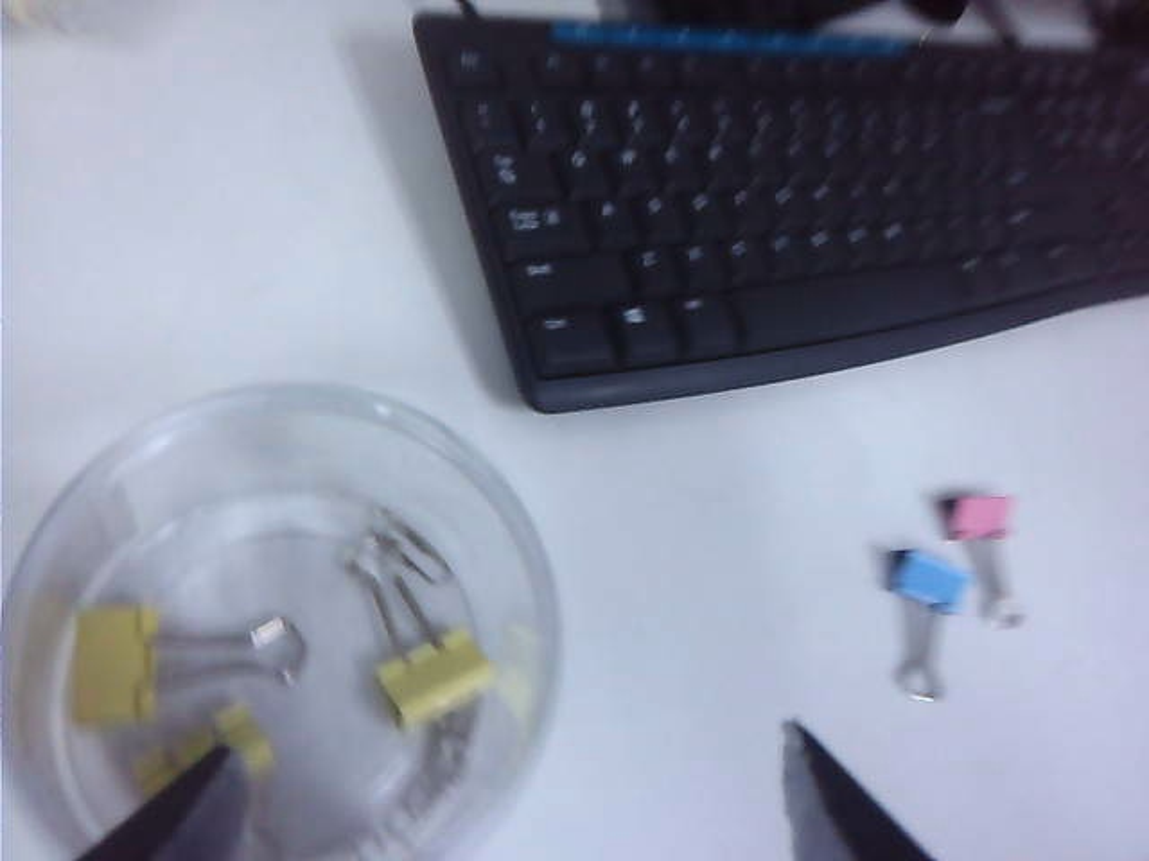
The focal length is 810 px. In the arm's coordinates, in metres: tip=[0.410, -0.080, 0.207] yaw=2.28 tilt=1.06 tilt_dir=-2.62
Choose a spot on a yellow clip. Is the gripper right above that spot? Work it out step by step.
Yellow clip: at (114, 655)
Spot straight below the gripper: (379, 829)
Error right in the picture ~ -0.067 m
Error up in the picture ~ 0.034 m
Picture right, in the arm's axes = (cos(yaw), sin(yaw)) = (cos(2.28), sin(2.28)) = (-0.651, 0.759)
Picture up, in the arm's axes = (-sin(yaw), cos(yaw)) = (-0.759, -0.651)
Move = error right * picture right + error up * picture up = -0.067 * (-0.651, 0.759) + 0.034 * (-0.759, -0.651) = (0.018, -0.073) m
Target = tip + move = (0.410, -0.080) + (0.018, -0.073) = (0.428, -0.153) m
Length of the move = sqrt(0.018**2 + (-0.073)**2) = 0.075 m
Lined up (within 0.02 m)? 0.075 >= 0.02, so no
